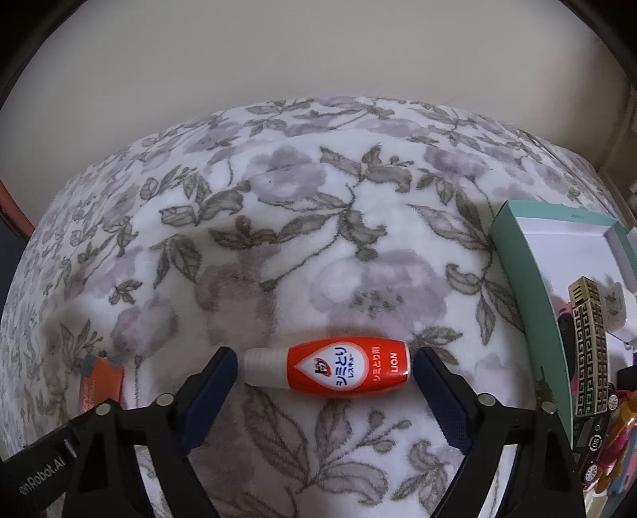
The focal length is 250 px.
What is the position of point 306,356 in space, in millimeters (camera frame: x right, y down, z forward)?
(-7, 32, 100)

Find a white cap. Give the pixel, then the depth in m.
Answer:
(267,368), 0.101 m

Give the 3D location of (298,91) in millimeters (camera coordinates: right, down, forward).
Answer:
(-33, -264, 264)

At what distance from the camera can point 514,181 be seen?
168mm

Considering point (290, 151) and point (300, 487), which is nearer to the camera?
point (300, 487)

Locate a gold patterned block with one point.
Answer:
[589, 339]

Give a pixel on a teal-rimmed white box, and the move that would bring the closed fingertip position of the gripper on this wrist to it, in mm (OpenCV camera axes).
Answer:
(518, 255), offset (115, -52, -18)

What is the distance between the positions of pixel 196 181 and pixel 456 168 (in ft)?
0.757

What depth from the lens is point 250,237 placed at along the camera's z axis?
15.4 centimetres

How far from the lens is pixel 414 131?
20.6 cm

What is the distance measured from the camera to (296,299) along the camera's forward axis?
13.2 cm

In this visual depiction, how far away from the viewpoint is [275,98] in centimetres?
27.4

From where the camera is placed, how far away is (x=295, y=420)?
103 millimetres

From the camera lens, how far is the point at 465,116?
231mm

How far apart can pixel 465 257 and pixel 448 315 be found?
4.3cm

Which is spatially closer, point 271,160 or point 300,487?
point 300,487

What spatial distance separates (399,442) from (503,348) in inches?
3.04

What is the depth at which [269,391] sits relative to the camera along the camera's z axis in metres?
0.110

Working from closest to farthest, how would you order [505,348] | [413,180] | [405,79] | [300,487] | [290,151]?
[300,487]
[505,348]
[413,180]
[290,151]
[405,79]
